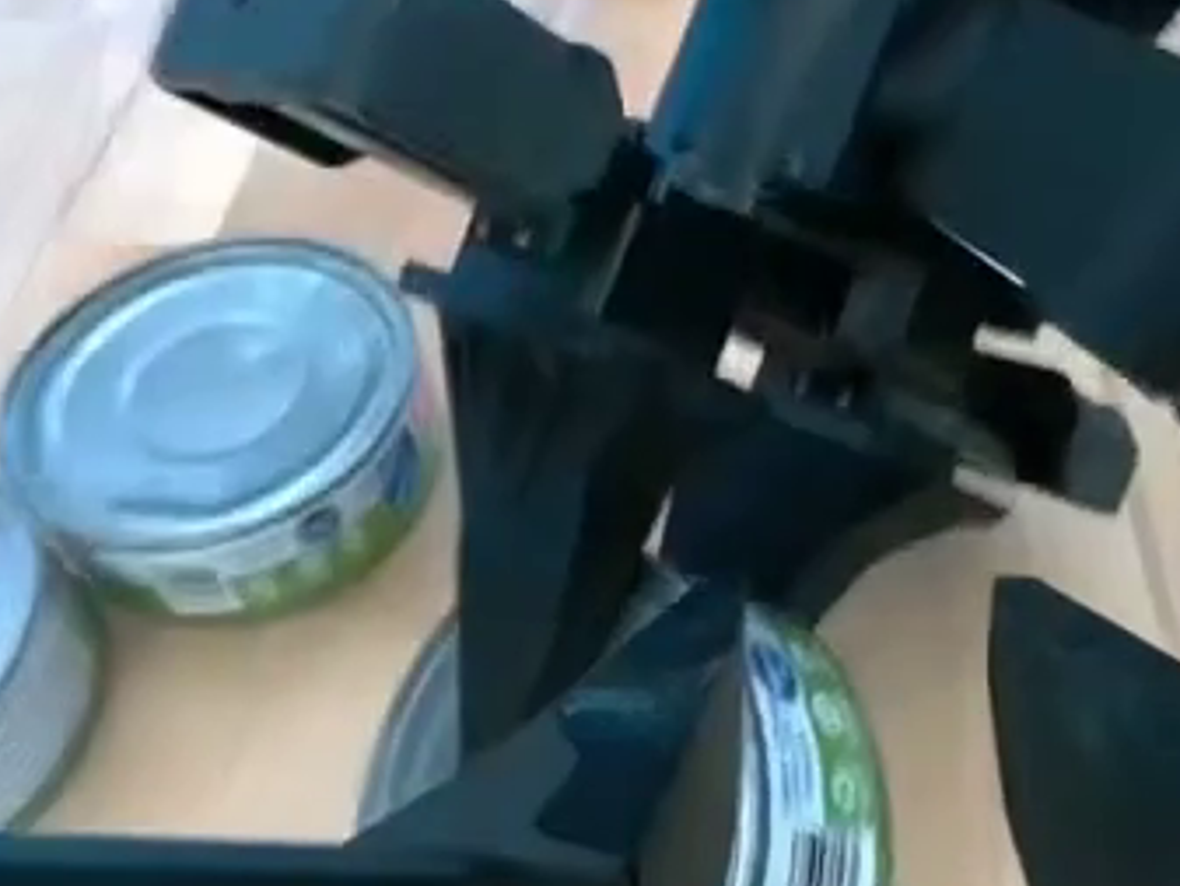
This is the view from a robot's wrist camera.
A grasp on the green-labelled tin at <211, 425> requires a jaw opening of about 83 millimetres.
